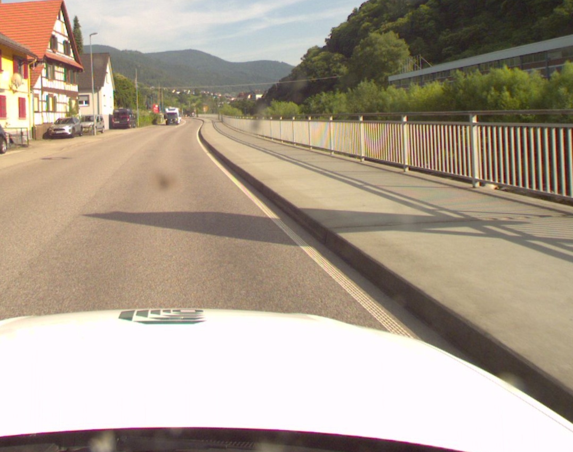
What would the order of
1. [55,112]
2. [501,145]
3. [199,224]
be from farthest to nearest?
[55,112] → [501,145] → [199,224]

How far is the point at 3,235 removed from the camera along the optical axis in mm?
6337

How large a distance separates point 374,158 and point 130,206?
21.2 ft

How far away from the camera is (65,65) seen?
38.2 metres

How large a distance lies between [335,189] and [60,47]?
36.2 metres

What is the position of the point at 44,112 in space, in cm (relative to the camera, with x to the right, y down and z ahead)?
(-1768, -780, 3469)

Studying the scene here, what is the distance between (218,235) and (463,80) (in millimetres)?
66396

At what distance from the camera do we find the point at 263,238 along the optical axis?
6.75 m

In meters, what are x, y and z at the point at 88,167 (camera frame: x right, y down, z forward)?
(-6.07, -1.62, 15.15)

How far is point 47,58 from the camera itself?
111ft

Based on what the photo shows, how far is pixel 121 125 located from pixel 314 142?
4600cm

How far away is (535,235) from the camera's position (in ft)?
20.0

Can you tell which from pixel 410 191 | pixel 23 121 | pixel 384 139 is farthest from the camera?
pixel 23 121

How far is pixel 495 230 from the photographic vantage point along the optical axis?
626cm

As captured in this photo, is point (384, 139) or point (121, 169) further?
point (121, 169)

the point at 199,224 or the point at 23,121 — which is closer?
the point at 199,224

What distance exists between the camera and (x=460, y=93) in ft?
224

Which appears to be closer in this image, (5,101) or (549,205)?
(549,205)

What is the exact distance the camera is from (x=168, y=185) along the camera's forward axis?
11.4m

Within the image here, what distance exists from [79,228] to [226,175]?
6.88 metres

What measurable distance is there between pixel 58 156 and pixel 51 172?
645cm

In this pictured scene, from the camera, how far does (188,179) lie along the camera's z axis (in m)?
12.7

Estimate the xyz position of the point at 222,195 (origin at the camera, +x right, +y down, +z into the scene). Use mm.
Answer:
(-1272, -566, 10169)
